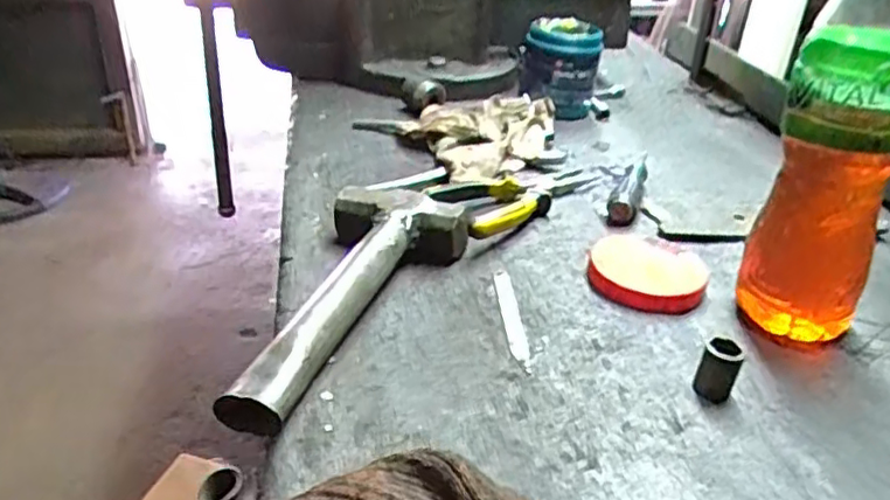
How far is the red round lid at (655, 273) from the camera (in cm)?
54.7
